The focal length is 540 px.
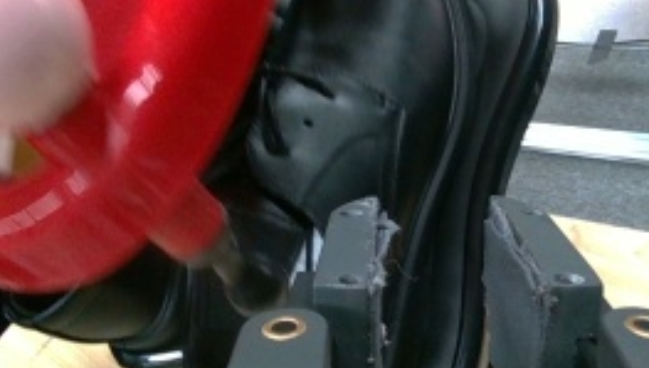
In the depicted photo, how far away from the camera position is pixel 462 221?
0.833 feet

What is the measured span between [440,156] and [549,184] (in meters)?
1.089

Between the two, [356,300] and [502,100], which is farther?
[502,100]

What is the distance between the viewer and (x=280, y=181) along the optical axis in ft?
0.711

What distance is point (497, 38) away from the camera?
0.270m

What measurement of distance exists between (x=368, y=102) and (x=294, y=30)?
0.052m

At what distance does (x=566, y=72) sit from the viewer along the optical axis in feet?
4.732

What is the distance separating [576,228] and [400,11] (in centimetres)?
25.1

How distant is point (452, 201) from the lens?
25.6cm

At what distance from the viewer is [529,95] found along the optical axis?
0.867 ft

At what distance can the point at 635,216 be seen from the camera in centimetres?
108.4

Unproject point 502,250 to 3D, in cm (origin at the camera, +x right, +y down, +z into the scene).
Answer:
(3.1, 1.2, 9.0)

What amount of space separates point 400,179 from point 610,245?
0.770 feet

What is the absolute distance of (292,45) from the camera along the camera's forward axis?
9.80 inches

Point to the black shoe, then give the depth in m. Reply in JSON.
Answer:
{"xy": [363, 77], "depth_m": 0.236}

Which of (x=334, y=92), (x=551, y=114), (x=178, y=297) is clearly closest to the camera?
(x=334, y=92)

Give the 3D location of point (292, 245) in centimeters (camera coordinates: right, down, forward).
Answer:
(-1.2, 2.4, 21.0)

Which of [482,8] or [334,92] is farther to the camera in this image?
[482,8]
